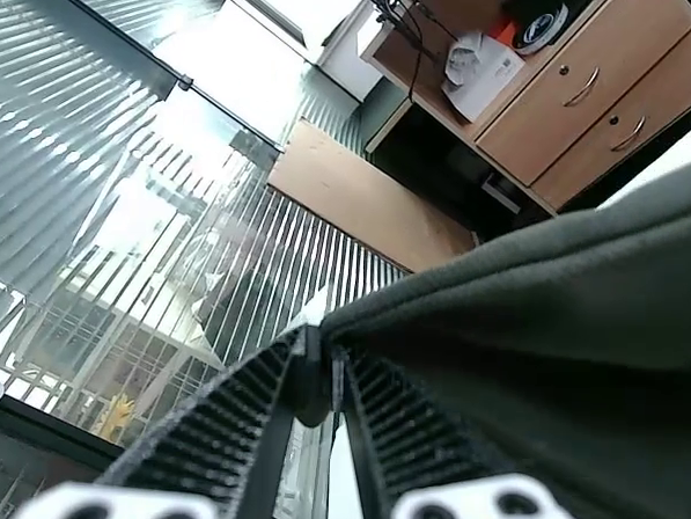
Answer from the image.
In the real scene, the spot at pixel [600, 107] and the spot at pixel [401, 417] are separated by 1.7 metres, point to point.
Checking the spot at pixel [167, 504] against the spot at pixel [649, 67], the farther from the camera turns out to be the spot at pixel [649, 67].
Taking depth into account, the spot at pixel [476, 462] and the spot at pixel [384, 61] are 1.8 metres apart.
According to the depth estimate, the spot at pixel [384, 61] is 1.8 metres from the camera.
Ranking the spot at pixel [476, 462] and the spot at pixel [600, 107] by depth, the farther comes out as the spot at pixel [600, 107].
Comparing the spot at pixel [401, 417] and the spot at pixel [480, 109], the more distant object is the spot at pixel [480, 109].
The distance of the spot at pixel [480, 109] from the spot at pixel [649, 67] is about 0.5 metres.
